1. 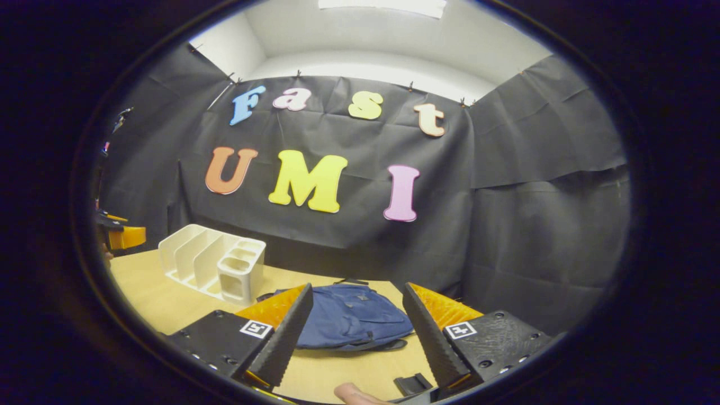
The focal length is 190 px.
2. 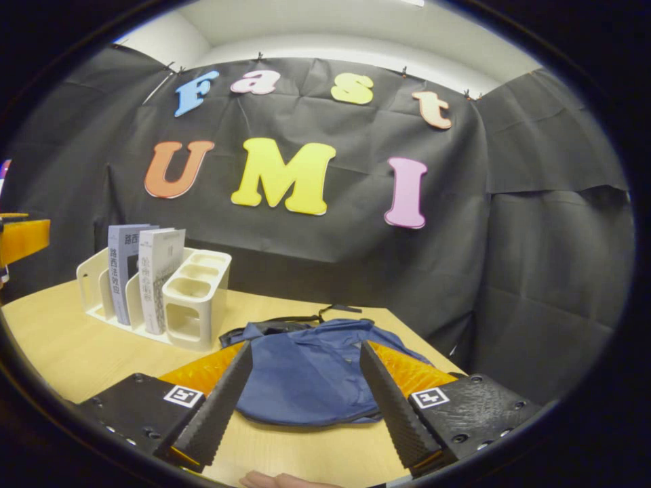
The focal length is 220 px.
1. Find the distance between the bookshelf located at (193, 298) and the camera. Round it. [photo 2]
The distance from the camera to the bookshelf located at (193, 298) comes out to 13 in.
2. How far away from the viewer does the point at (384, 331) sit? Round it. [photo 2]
Looking through the camera, the point at (384, 331) is about 21 in away.
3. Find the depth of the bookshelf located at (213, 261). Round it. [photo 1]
The estimated depth of the bookshelf located at (213, 261) from the camera is 18 in.
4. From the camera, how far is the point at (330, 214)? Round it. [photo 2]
The z-distance from the camera to the point at (330, 214) is 31 in.
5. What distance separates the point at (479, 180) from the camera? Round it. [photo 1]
The point at (479, 180) has a depth from the camera of 31 in.
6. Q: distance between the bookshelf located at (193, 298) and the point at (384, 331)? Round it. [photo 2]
From the bookshelf located at (193, 298) to the point at (384, 331) it is 18 in.
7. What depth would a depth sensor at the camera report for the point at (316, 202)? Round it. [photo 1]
The z-distance from the camera to the point at (316, 202) is 34 in.
